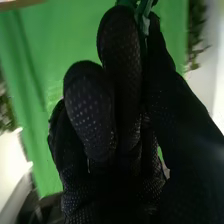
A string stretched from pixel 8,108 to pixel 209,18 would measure 4.29 metres.
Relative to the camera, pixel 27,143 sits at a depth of 1.26 metres.
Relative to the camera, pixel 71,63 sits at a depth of 1.18 metres.
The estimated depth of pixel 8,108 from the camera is 2.36 metres.
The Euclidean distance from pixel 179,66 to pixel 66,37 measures 1.24 metres.
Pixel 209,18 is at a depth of 2.29 metres.
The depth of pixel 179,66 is 1.28 metres.
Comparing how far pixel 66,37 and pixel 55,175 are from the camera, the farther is pixel 55,175.
